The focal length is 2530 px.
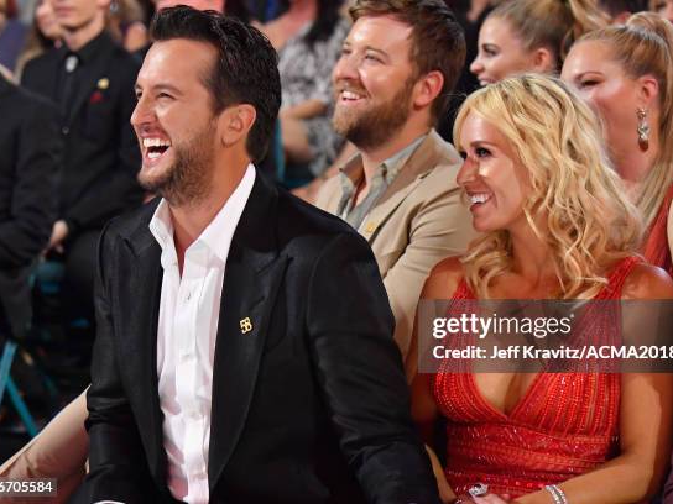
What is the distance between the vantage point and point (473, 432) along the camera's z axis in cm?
511

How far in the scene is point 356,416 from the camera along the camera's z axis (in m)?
4.62

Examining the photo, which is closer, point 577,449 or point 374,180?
point 577,449

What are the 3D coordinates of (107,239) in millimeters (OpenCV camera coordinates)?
(-465, -26, 5131)

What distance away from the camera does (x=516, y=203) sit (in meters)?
5.12

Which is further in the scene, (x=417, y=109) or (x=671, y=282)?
(x=417, y=109)

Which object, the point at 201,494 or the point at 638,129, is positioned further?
the point at 638,129

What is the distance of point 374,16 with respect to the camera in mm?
6835

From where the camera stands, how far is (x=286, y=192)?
16.6 feet

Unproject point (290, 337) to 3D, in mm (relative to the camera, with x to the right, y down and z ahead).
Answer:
(-85, 158, 4665)

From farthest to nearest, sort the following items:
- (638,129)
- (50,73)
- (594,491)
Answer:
(50,73) → (638,129) → (594,491)

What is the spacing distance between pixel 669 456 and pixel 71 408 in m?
1.35

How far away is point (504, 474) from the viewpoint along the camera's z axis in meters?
5.04

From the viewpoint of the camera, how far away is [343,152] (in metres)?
9.30

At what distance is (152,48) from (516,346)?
3.09 ft

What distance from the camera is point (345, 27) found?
984cm

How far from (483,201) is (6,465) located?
1.13 meters

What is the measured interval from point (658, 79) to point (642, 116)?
0.11m

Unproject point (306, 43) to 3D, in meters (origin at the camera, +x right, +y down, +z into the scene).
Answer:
(-0.12, -0.81, 9.83)

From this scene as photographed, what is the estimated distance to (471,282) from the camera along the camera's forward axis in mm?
5178

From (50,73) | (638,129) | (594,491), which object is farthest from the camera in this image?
(50,73)

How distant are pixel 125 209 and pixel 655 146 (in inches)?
135

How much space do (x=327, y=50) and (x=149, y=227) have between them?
479 centimetres
